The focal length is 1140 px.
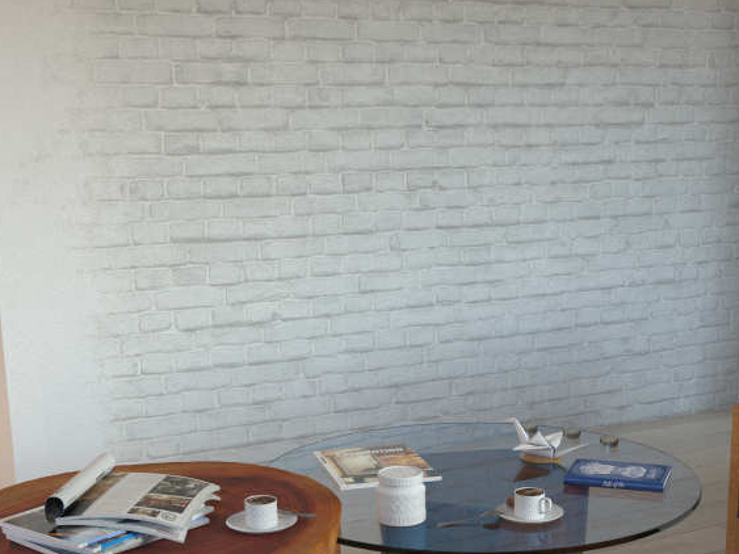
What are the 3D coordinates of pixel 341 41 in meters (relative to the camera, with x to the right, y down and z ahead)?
(-0.10, -0.81, 4.12)

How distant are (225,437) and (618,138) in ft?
6.59

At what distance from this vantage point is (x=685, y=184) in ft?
16.1

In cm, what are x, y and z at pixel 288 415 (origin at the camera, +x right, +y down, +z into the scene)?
(-30, 51, 415)

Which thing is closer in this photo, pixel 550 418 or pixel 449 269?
pixel 449 269

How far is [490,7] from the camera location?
438cm

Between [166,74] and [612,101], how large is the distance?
1839 mm

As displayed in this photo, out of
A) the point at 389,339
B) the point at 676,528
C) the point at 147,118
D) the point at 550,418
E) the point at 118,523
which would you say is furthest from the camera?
the point at 550,418

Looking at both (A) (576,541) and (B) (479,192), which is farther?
(B) (479,192)

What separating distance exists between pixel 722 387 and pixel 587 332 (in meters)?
0.83

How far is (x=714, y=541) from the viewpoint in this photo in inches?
135

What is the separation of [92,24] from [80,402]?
1.21 metres

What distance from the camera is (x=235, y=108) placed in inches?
156

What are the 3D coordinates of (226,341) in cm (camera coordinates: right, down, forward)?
(-50, 23, 402)

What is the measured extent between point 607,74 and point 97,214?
83.2 inches

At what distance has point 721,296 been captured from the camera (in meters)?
5.06

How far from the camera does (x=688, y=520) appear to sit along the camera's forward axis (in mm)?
3620

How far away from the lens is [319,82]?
4094 mm

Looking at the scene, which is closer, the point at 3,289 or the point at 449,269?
the point at 3,289

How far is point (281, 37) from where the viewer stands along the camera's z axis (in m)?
4.02

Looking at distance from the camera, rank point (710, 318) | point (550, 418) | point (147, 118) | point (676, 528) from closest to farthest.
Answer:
point (676, 528) < point (147, 118) < point (550, 418) < point (710, 318)

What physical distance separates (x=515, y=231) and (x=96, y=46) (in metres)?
1.73

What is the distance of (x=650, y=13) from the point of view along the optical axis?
15.5 ft
